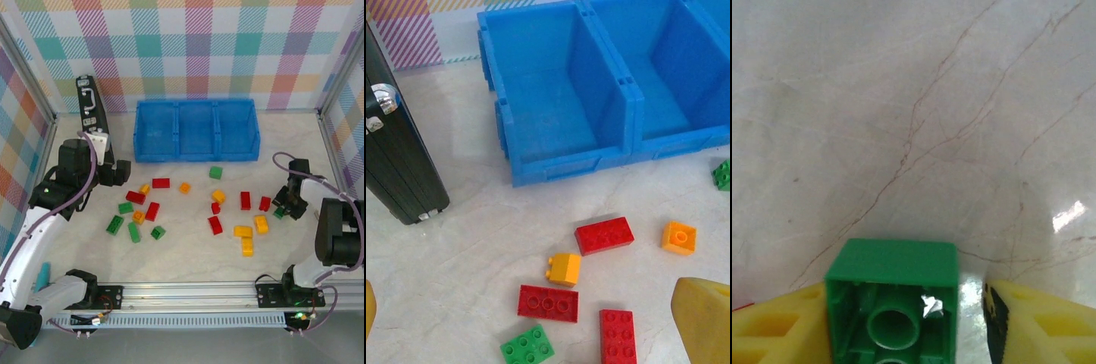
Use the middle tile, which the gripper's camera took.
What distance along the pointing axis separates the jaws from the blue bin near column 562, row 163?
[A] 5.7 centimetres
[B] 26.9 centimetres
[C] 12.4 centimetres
[B]
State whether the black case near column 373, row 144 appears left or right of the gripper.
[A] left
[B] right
[A]
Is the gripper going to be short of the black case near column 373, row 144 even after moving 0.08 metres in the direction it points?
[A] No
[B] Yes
[B]
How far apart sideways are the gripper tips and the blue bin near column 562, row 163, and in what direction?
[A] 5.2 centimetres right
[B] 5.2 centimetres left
[A]
